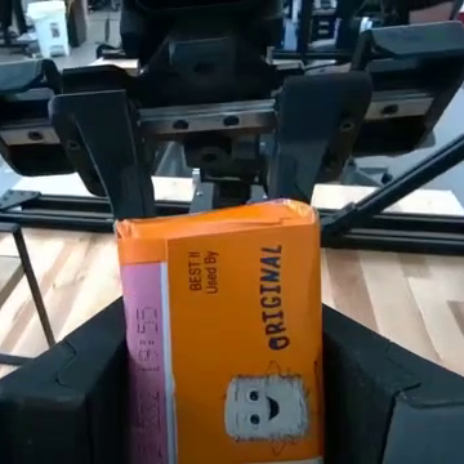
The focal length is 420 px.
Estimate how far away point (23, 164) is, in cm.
18.9
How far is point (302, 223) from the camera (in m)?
0.07
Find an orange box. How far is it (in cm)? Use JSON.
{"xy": [222, 266], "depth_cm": 7.1}
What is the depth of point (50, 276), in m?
0.56
